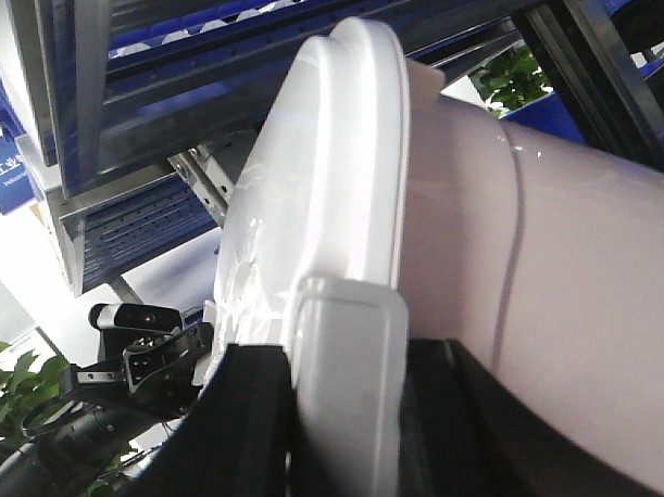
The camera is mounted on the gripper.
The distance of the point at x=465, y=165 from the white clip at pixel x=347, y=360 is about 6.7 cm.
Looking through the camera, the white clip at pixel x=347, y=360 is about 9.1 cm away.
Judging by eye, the point at x=534, y=148 is 14.7 cm from the camera.
Depth comparison of the point at x=303, y=332 and the point at x=526, y=339: the farther is the point at x=526, y=339.
Judging by eye, the point at x=542, y=142 is 15.3 cm from the camera.
From the lens, the point at x=270, y=473 is about 7.3 cm away.
